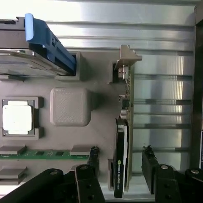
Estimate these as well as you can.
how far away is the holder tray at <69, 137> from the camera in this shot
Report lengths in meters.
0.265 meters

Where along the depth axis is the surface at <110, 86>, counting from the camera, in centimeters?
26.0 centimeters

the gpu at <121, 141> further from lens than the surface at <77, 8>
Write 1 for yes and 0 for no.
0

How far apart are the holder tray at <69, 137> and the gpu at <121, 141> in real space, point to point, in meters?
0.108 meters

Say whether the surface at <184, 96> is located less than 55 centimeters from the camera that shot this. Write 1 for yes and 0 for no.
1

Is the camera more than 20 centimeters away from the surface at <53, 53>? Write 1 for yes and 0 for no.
0

